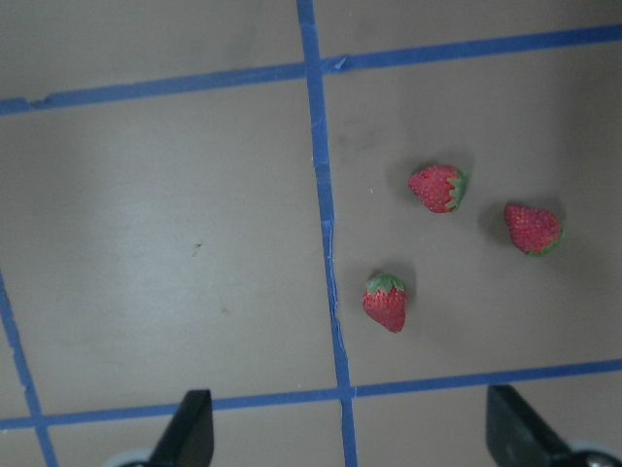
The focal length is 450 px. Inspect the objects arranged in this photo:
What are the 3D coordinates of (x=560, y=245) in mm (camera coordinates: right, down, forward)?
(175, 8, 319)

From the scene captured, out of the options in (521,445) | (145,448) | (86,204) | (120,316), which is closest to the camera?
(521,445)

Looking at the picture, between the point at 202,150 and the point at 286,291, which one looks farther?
the point at 286,291

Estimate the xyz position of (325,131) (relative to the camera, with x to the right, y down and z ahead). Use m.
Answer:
(0.008, -0.068, 0.299)

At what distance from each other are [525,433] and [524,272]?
228 mm

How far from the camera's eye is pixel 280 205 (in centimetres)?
31.2

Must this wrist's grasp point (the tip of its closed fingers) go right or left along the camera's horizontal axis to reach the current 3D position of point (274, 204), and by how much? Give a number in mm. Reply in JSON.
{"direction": "left", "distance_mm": 38}

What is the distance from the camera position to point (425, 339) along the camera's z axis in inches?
13.30

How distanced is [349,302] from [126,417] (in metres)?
0.198

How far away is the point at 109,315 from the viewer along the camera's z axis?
33.4 centimetres

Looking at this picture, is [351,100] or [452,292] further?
[452,292]

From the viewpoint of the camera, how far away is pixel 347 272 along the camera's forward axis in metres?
0.325

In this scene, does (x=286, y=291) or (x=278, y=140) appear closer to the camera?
(x=278, y=140)

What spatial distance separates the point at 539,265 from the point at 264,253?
0.197m

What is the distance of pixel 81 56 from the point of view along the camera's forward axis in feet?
0.945

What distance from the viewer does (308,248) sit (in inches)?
12.60

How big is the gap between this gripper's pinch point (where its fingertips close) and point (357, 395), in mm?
202

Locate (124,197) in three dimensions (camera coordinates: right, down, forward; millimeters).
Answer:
(-129, -25, 311)

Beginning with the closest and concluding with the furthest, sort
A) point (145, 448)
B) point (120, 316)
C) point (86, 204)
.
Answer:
point (86, 204) → point (120, 316) → point (145, 448)

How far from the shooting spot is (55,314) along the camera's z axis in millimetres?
334

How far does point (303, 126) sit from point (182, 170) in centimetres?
8.7

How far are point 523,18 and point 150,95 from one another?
0.794ft

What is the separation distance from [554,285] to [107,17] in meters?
0.353

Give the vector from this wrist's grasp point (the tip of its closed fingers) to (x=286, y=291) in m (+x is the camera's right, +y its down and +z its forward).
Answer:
(-0.031, -0.017, 0.168)

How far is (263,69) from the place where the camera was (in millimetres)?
290

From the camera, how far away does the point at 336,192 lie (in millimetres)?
310

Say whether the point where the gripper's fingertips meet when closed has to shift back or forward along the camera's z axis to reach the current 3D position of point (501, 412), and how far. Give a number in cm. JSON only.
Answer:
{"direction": "back", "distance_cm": 2.6}
